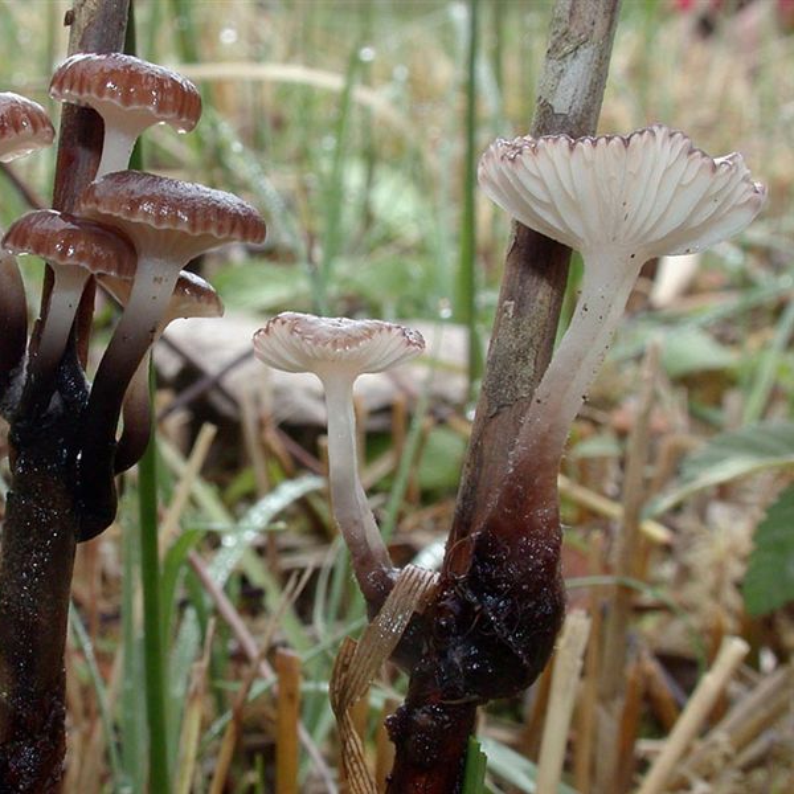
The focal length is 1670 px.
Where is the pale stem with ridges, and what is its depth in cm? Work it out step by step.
Pixel: (351, 490)
Endpoints: (330, 371), (375, 604)
Apparent size = √((375 − 330)² + (604 − 371)²) = 237 px
Physical size ≈ 1.8 cm
Depth = focal length × physical size / apparent size = 1670 × 1.8 / 237 = 12.7 cm
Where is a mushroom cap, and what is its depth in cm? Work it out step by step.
Pixel: (621, 191)
Endpoints: (478, 177), (764, 201)
Apparent size = √((764 − 478)² + (201 − 177)²) = 287 px
Physical size ≈ 1.9 cm
Depth = focal length × physical size / apparent size = 1670 × 1.9 / 287 = 11.1 cm
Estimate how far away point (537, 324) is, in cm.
12.4
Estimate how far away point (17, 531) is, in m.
0.12
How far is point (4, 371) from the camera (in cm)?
12.6
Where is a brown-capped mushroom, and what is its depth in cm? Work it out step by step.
Pixel: (126, 99)
Endpoints: (52, 80), (197, 119)
Apparent size = √((197 − 52)² + (119 − 80)²) = 150 px
Physical size ≈ 1.1 cm
Depth = focal length × physical size / apparent size = 1670 × 1.1 / 150 = 12.2 cm
